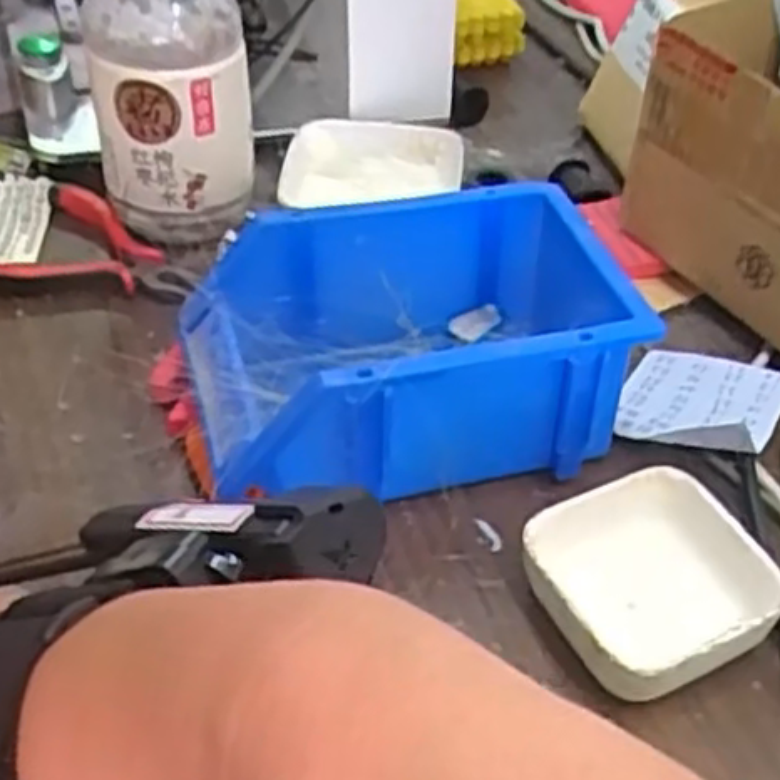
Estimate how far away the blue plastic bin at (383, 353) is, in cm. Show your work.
Endpoints: (190, 377), (663, 322)
Real size: about 20.9 cm
Size in pixels = sqrt((663 - 190)^2 + (377 - 322)^2) = 476 px
Focal length: about 1100 px
Depth = focal length * real size / size in pixels = 1100 * 20.9 / 476 = 48.3 cm
